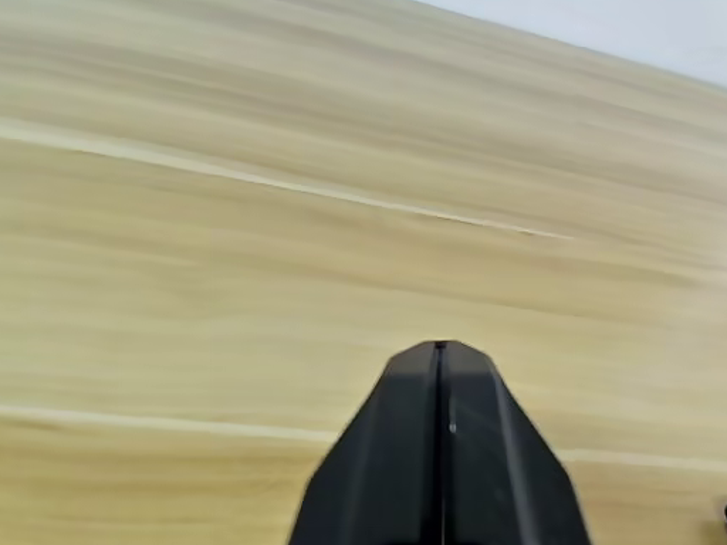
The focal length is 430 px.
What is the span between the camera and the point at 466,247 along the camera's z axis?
0.706 ft

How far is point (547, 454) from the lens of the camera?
0.059 metres

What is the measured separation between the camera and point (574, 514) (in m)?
0.053

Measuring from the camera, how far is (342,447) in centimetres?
6.3

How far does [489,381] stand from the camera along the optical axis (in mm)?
71

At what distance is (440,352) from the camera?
0.081 meters

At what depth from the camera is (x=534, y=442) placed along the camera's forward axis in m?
0.061

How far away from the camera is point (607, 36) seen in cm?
53.2
